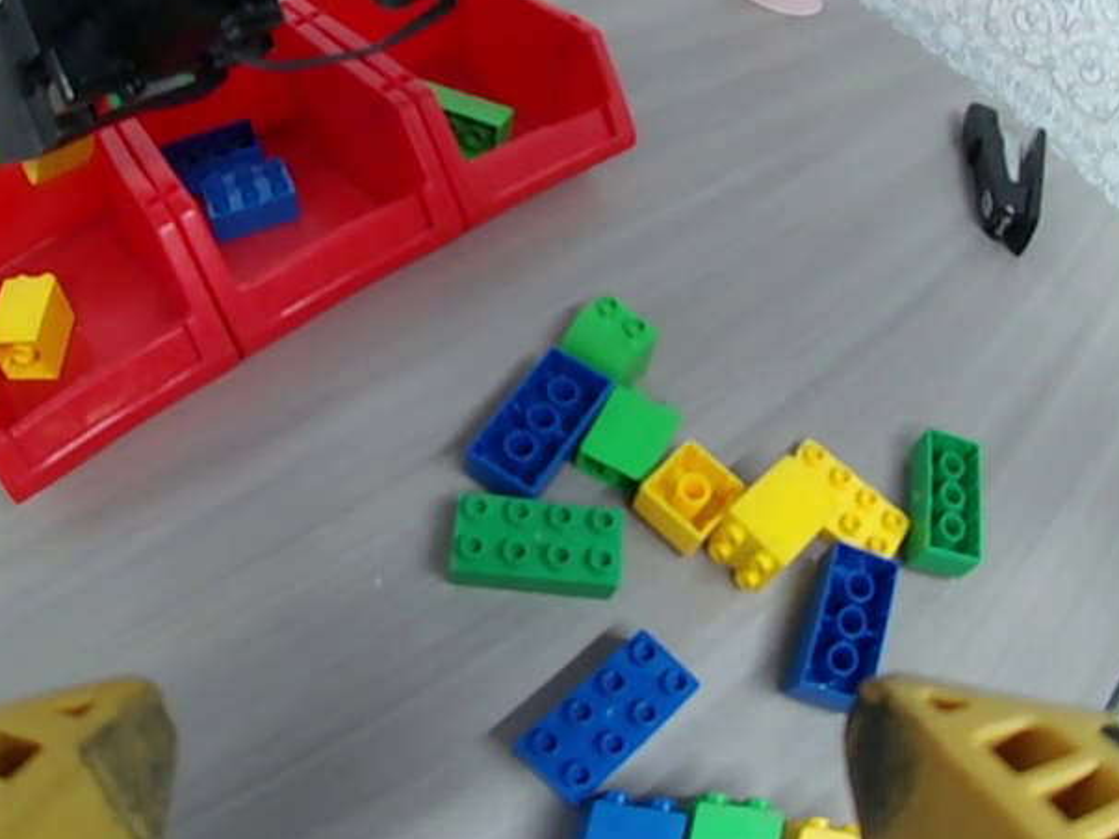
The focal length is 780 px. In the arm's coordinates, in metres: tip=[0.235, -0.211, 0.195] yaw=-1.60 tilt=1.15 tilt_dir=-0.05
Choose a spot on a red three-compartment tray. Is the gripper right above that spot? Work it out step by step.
Red three-compartment tray: pixel (275, 318)
Where the gripper would land: (466, 832)
Error right in the picture ≈ -0.086 m
Error up in the picture ≈ 0.199 m
Picture right, in the arm's axes = (cos(yaw), sin(yaw)) = (cos(-1.60), sin(-1.60)) = (-0.029, -1.000)
Picture up, in the arm's axes = (-sin(yaw), cos(yaw)) = (1.000, -0.029)
Move = error right × picture right + error up × picture up = -0.086 × (-0.029, -1.000) + 0.199 × (1.000, -0.029) = (0.201, 0.080) m
Target = tip + move = (0.235, -0.211) + (0.201, 0.080) = (0.436, -0.131) m
Distance to move = √(0.201² + 0.080²) = 0.216 m
Lined up (within 0.02 m)? 0.216 ≥ 0.02, so no
